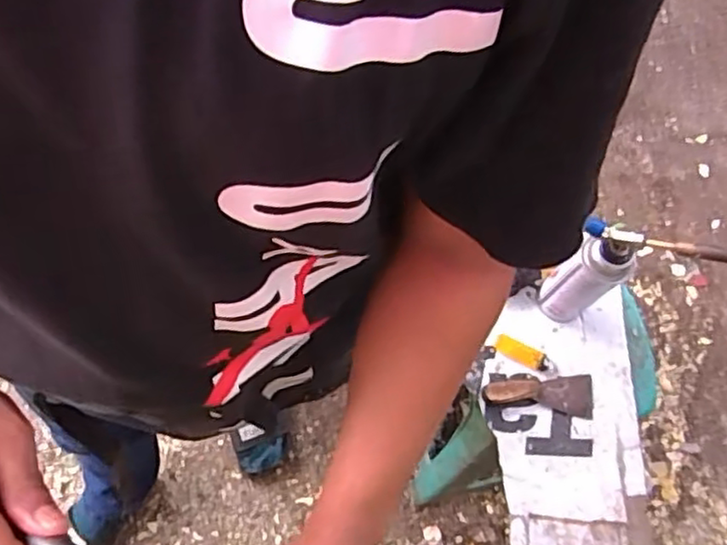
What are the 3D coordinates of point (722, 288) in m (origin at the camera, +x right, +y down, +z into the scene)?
(0.729, 0.032, 1.370)

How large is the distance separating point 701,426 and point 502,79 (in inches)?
49.59

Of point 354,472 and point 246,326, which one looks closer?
point 246,326

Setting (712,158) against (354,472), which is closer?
(354,472)

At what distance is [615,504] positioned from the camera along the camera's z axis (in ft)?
2.72

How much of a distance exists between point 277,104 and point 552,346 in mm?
764

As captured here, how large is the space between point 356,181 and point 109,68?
0.315ft

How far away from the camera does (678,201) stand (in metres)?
1.44

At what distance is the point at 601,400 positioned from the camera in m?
0.88

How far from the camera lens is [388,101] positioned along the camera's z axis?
9.06 inches

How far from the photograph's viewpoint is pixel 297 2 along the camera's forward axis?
191mm

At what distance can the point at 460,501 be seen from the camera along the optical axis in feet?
4.16

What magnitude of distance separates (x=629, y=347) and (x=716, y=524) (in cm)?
54.7

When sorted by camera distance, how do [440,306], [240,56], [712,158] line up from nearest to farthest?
[240,56]
[440,306]
[712,158]

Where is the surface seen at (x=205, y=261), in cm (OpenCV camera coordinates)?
(-6.7, -0.5, 28.8)

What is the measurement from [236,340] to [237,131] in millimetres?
168

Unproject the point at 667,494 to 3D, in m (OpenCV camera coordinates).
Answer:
(0.564, 0.411, 1.251)

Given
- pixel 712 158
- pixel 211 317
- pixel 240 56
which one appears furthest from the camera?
pixel 712 158

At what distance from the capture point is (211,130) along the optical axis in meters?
0.22

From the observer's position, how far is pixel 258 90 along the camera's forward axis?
207mm

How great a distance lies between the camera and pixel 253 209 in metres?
0.26

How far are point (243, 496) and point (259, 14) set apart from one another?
3.869 ft

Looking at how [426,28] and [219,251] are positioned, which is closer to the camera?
[426,28]
